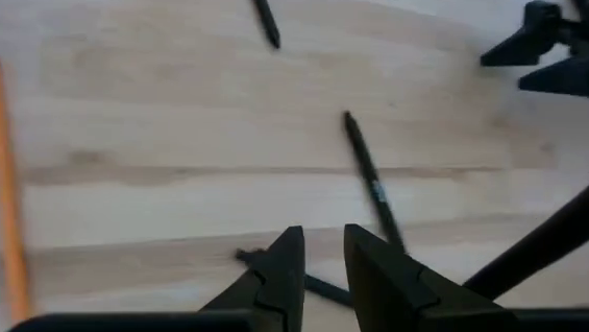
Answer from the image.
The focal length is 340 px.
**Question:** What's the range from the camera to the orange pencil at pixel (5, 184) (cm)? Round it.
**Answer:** 19cm

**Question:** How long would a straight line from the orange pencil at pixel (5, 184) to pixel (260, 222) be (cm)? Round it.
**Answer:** 15cm

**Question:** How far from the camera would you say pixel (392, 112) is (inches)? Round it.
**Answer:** 13in

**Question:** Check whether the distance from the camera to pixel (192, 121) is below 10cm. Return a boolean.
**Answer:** false

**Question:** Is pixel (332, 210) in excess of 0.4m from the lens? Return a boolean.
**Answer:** false

